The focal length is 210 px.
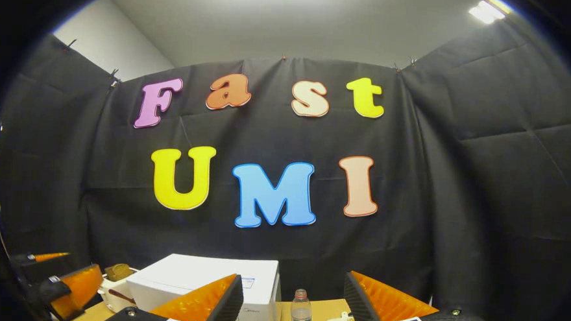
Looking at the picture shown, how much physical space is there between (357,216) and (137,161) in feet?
3.566

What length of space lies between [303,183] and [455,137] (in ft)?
2.365

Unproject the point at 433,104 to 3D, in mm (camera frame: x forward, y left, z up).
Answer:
(809, -714, 351)

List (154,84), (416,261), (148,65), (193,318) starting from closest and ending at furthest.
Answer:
(193,318) < (416,261) < (154,84) < (148,65)

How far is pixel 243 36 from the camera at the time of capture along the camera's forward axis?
1.762 m

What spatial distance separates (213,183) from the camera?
849 millimetres

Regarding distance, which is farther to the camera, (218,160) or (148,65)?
(148,65)

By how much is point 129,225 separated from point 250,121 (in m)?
0.822

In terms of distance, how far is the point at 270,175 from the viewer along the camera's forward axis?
869 millimetres

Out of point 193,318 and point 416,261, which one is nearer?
point 193,318

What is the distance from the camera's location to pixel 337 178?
2.860ft

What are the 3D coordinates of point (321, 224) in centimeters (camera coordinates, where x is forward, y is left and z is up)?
(81.0, -14.9, -29.8)

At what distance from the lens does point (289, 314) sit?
529 mm

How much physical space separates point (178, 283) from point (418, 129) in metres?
1.212

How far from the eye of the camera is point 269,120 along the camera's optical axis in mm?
942

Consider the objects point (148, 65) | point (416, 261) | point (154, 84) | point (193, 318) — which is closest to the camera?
point (193, 318)

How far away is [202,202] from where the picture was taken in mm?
820

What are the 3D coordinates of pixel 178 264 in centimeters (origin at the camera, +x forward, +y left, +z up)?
(51.1, 34.4, -35.4)

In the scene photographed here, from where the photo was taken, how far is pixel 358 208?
82.9 centimetres

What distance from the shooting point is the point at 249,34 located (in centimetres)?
174.4

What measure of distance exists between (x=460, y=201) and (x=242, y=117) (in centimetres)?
104.5

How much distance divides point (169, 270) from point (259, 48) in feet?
7.277

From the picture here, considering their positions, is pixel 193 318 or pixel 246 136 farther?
pixel 246 136
